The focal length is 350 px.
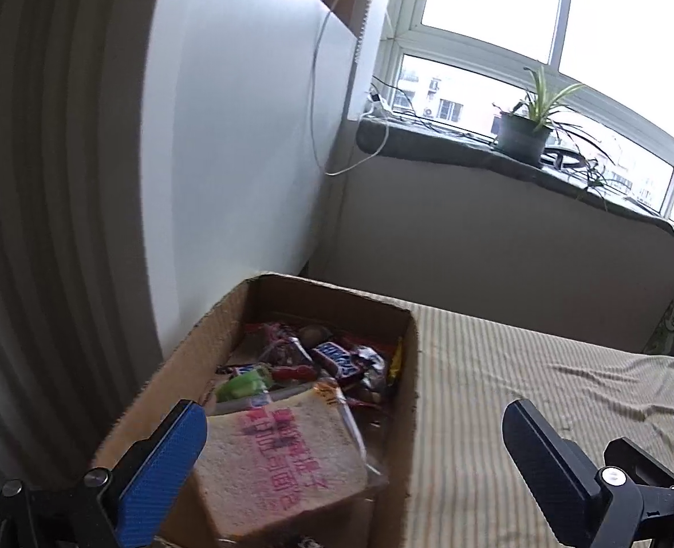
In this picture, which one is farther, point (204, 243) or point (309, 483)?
point (204, 243)

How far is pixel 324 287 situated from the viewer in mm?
335

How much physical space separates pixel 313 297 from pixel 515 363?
25.1 centimetres

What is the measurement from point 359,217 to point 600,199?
619 millimetres

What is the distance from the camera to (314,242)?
829 millimetres

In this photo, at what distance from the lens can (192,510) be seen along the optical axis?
176 millimetres

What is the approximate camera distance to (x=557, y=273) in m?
0.785

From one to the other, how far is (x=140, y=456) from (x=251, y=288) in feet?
0.878

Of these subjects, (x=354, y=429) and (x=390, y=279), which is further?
(x=390, y=279)

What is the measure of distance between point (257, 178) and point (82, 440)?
382 mm

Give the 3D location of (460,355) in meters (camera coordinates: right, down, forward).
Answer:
(0.138, 0.090, 0.370)

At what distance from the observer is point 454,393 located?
0.320 meters

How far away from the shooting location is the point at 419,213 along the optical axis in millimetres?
811

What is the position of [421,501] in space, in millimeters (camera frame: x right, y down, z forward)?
(60, 164, 212)

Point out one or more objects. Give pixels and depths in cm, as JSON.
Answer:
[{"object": "cardboard box", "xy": [408, 434], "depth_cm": 20.5}]

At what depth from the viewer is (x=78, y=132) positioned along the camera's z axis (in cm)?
18.0

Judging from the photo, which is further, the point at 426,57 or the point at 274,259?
the point at 426,57

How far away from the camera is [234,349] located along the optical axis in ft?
1.045
